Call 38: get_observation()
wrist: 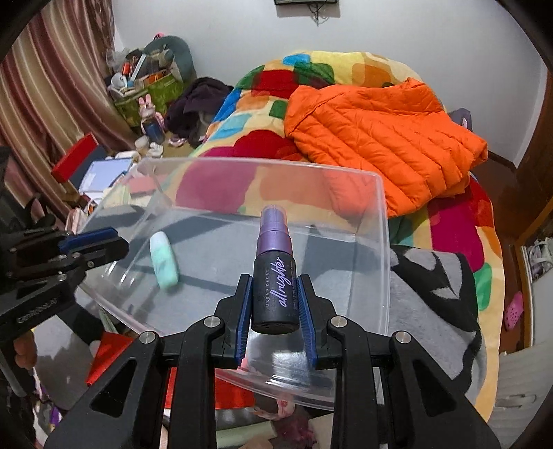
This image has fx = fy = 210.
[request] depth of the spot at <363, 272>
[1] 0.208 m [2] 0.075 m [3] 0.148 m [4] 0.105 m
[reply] [3] 0.148 m
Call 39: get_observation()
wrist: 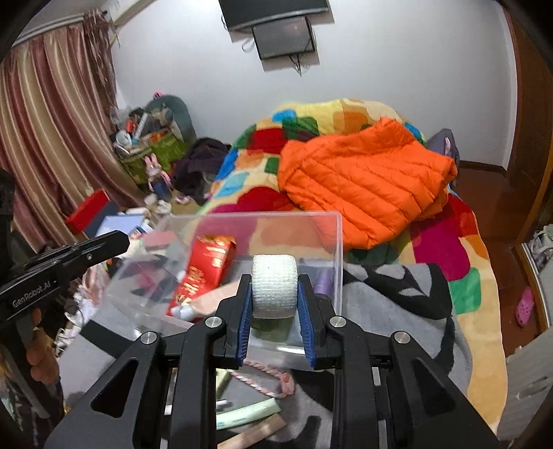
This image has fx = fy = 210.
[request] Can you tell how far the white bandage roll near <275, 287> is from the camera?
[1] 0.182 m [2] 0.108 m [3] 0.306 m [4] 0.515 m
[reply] [2] 0.108 m
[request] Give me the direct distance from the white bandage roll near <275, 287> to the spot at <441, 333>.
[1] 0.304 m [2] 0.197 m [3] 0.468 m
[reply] [2] 0.197 m
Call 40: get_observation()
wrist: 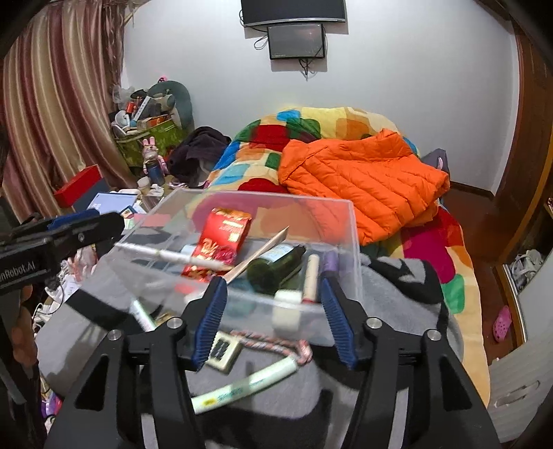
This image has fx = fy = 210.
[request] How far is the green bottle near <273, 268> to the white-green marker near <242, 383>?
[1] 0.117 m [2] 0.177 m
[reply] [1] 0.117 m
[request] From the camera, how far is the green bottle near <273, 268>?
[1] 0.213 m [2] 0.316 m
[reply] [1] 0.213 m
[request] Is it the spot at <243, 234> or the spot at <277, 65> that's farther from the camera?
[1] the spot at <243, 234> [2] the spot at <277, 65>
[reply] [2] the spot at <277, 65>
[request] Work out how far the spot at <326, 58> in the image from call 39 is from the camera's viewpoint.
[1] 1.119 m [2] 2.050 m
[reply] [1] 1.119 m
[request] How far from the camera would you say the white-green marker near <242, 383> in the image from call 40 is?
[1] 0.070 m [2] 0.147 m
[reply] [2] 0.147 m
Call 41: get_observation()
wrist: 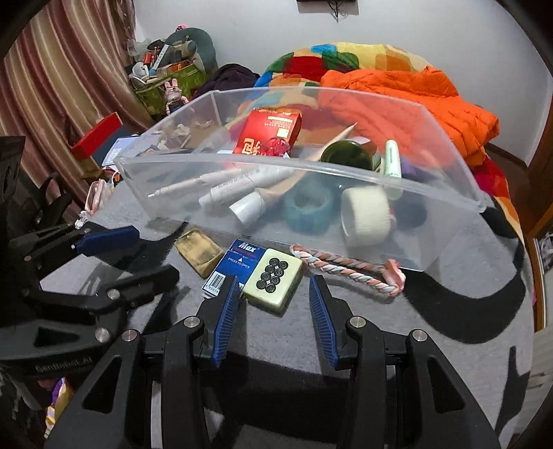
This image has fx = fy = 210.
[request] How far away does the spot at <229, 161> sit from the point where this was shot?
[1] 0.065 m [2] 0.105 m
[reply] [2] 0.105 m
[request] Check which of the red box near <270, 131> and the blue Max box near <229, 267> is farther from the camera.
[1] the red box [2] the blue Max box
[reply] [1] the red box
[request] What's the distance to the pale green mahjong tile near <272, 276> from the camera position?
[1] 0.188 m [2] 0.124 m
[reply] [2] 0.124 m
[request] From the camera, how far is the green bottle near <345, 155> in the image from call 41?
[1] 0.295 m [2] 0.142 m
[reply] [2] 0.142 m
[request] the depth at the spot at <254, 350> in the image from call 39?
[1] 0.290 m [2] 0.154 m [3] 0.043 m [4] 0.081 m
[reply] [2] 0.154 m
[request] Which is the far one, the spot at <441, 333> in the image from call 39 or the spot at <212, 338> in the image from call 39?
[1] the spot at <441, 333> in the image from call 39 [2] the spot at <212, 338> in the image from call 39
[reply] [1] the spot at <441, 333> in the image from call 39
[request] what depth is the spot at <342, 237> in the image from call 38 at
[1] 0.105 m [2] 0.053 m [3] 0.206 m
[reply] [3] 0.206 m
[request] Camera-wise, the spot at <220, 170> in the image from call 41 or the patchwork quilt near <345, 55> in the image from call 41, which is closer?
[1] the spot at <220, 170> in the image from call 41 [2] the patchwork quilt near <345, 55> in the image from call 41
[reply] [1] the spot at <220, 170> in the image from call 41
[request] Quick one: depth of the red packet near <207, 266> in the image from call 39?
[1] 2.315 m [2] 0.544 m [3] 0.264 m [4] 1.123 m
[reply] [3] 0.264 m
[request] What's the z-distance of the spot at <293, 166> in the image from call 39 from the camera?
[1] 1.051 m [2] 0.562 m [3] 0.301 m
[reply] [2] 0.562 m
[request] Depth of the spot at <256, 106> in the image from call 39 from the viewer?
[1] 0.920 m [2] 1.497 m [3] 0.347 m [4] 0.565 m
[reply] [2] 1.497 m
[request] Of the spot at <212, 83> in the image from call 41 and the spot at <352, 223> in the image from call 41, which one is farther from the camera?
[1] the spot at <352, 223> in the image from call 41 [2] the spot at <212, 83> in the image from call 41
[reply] [2] the spot at <212, 83> in the image from call 41
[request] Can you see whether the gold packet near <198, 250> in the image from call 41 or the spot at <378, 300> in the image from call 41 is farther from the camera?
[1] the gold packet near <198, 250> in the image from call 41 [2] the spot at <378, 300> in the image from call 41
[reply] [1] the gold packet near <198, 250> in the image from call 41
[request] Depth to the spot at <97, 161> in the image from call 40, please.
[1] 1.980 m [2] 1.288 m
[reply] [2] 1.288 m
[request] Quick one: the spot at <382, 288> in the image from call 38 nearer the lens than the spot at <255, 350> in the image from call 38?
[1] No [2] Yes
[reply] [2] Yes
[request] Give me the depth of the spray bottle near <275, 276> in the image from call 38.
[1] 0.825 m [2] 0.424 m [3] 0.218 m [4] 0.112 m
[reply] [4] 0.112 m
